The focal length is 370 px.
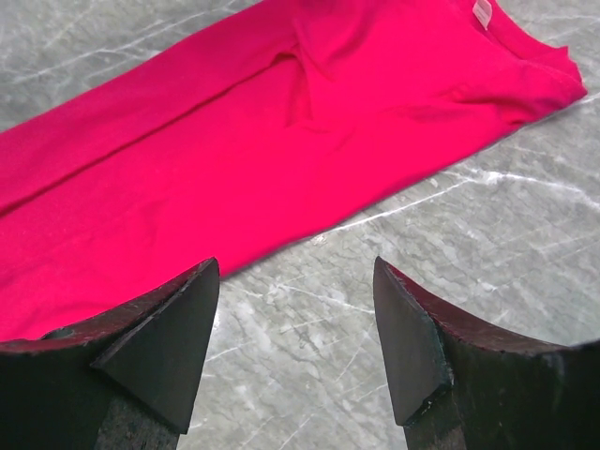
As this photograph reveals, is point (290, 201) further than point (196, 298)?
Yes

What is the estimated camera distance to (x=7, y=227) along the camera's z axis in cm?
36.9

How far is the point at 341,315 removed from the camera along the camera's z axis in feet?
1.073

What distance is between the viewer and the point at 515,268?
327 millimetres

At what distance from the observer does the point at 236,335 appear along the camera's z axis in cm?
32.9

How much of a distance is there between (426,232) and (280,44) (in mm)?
251

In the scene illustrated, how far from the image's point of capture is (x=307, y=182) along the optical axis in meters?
0.352

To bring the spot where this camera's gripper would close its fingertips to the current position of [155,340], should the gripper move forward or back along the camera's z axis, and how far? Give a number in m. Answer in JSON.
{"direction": "back", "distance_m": 0.060}

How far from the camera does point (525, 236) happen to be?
333 millimetres

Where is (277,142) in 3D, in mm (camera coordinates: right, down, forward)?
(-29, -79, 366)

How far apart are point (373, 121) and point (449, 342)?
315mm

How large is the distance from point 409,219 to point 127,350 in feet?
0.986

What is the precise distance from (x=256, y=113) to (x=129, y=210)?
0.159 m

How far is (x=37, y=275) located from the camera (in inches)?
13.85

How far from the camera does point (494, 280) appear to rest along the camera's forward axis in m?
0.325

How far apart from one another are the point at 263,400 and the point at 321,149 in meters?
0.234

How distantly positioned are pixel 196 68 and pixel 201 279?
1.118ft

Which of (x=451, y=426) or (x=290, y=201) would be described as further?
(x=290, y=201)

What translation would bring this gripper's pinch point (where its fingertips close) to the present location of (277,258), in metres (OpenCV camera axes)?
(-0.022, 0.014, 0.195)

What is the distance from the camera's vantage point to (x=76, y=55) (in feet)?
1.377

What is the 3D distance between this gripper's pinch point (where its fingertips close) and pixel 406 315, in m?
0.060

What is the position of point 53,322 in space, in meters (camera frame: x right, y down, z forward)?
(-0.235, 0.092, 0.338)

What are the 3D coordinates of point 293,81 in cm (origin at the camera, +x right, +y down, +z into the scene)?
(-1.4, -14.8, 38.4)

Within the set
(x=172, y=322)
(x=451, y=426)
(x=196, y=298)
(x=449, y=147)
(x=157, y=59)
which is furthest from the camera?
(x=157, y=59)

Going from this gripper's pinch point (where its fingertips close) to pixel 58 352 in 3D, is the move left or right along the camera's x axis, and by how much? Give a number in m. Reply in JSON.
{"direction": "left", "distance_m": 0.033}

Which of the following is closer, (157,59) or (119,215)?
(119,215)

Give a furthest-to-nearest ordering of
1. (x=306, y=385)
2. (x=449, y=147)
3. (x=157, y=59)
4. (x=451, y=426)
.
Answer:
(x=157, y=59), (x=449, y=147), (x=306, y=385), (x=451, y=426)
